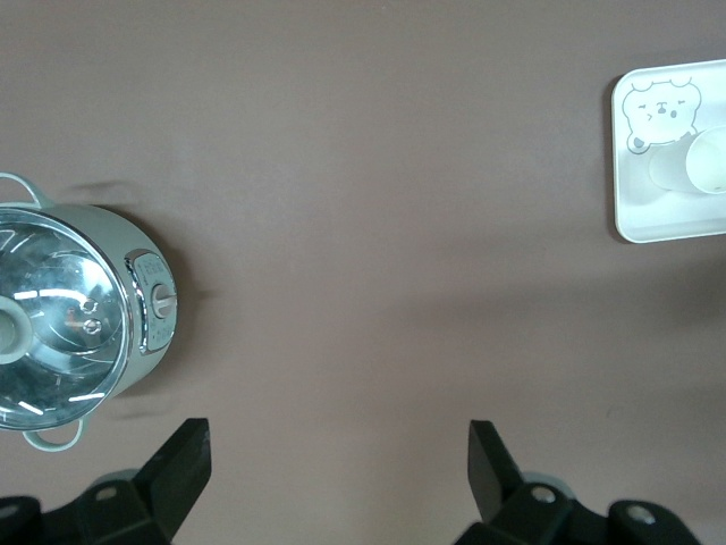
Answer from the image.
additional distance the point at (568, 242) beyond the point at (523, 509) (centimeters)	49.0
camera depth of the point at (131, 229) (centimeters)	53.4
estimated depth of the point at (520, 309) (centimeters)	60.4
